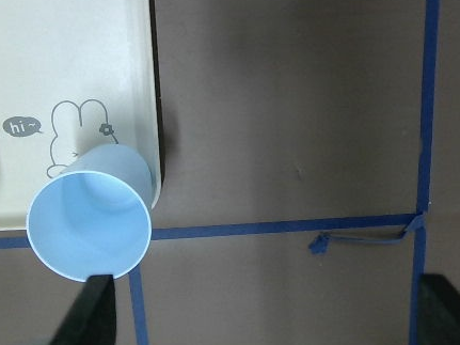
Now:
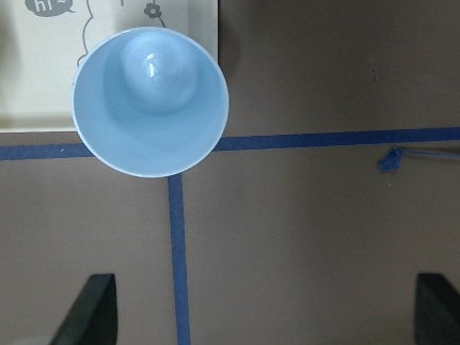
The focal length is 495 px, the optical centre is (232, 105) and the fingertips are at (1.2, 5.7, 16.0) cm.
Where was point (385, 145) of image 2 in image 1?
[313, 232]
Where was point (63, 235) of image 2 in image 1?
[42, 311]
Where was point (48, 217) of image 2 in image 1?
[29, 296]
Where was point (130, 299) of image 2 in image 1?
out of view
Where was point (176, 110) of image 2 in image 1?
[128, 210]
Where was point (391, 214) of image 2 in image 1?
[323, 290]
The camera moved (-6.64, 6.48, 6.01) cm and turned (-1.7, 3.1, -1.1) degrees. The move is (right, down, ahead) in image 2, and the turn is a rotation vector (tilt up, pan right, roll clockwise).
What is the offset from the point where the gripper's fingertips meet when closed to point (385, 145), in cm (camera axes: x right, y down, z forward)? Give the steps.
Same point in image 1: (313, 232)
Lens distortion: small
Without the rotation = (313, 232) rotated by (1.7, -3.1, 1.1) degrees = (283, 217)
Shift in x = 283 − 385 = -102 px
Pixels from centre = 283 − 232 = 51 px
Depth = (focal length × move right − pixels from centre × move ahead) ÷ shift = (495 × (-6.64) − 51 × 6.01) ÷ (-102) = (-3286.8 − 306.51) ÷ (-102) = -3593.31 ÷ (-102) = 35.2 cm
Right of the camera = (x − centre x) × depth ÷ focal length = (385 − 232) × 35.2 ÷ 495 = 10.9 cm
Down from the camera = (y − centre y) × depth ÷ focal length = (145 − 105) × 35.2 ÷ 495 = 2.8 cm
Offset = (right, down, depth) − fingertips = (10.9, 2.8, 35.2) − (1.2, 5.7, 16.0) = (9.7, -2.9, 19.2) cm
Between the fingers? no
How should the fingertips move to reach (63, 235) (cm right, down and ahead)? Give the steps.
Same point in image 1: (42, 311)
Lens distortion: small
Without the rotation = (42, 311) rotated by (1.7, -3.1, 1.1) degrees = (9, 294)
Shift in y = 294 − 235 = 59 px
Pixels from centre = 294 − 105 = 189 px
Depth = (focal length × move down − pixels from centre × move ahead) ÷ shift = (495 × 6.48 − 189 × 6.01) ÷ 59 = (3207.6 − 1135.89) ÷ 59 = 2071.71 ÷ 59 = 35.1 cm
Right of the camera = (x − centre x) × depth ÷ focal length = (63 − 232) × 35.1 ÷ 495 = -12.0 cm
Down from the camera = (y − centre y) × depth ÷ focal length = (235 − 105) × 35.1 ÷ 495 = 9.2 cm
Offset = (right, down, depth) − fingertips = (-12.0, 9.2, 35.1) − (1.2, 5.7, 16.0) = (-13.2, 3.5, 19.1) cm
Between the fingers? no
